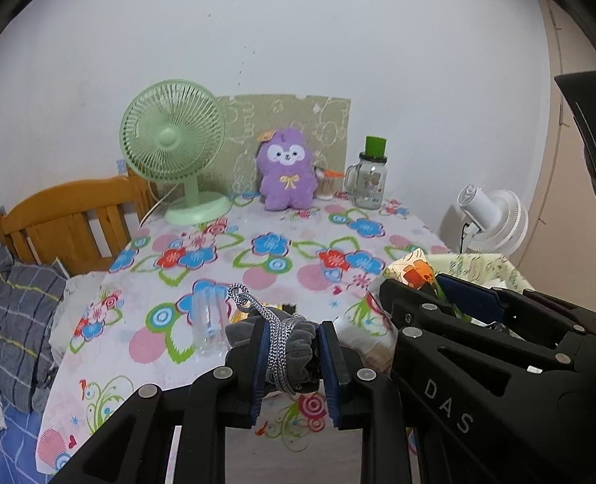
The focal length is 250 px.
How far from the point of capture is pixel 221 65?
0.51 meters

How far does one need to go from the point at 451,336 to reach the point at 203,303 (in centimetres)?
28.9

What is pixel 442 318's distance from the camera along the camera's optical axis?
81mm

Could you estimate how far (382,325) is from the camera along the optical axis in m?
0.30

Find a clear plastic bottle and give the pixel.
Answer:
[209,323]

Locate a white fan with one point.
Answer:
(495, 219)

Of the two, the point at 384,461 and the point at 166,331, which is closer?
the point at 384,461

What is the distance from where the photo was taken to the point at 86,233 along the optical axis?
24.77 inches

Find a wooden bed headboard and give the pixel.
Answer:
(67, 223)

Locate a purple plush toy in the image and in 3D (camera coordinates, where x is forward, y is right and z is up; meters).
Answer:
(287, 170), at (0.574, -0.024, 0.170)

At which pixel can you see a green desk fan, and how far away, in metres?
(174, 142), 0.393 metres

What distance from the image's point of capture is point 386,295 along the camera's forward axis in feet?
0.44

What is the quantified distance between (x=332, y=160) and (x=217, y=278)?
0.49 m

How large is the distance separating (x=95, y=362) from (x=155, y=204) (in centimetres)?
52.7

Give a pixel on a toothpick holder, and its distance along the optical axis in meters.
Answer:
(326, 184), 0.647 meters

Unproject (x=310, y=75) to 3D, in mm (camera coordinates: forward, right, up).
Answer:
(562, 35, 450)

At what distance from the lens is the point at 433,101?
24.48 inches

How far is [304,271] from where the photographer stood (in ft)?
1.32

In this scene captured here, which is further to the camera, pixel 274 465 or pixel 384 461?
pixel 274 465

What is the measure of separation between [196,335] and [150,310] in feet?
0.36

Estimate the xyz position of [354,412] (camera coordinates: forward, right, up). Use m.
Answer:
(0.058, 0.017, -0.048)

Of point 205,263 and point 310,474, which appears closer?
point 310,474

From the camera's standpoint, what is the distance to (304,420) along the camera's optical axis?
19.6 centimetres
